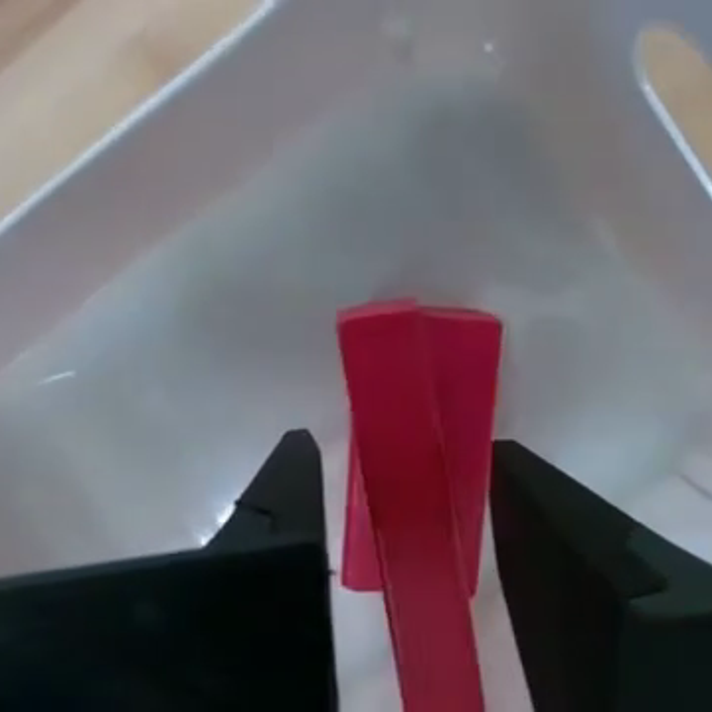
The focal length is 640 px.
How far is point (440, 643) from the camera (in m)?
0.122
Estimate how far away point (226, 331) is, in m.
0.159
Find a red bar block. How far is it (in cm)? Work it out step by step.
Position in the image: (384, 329)
Opposite edges: (373, 516), (452, 504)
Span in pixels = √((452 − 373)² + (516 − 504)²) = 80 px
Real span ≈ 1.4 cm
Distance from the camera = focal length × real span / span in pixels = 640 × 1.4 / 80 = 11.2 cm
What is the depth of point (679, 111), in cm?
15.2
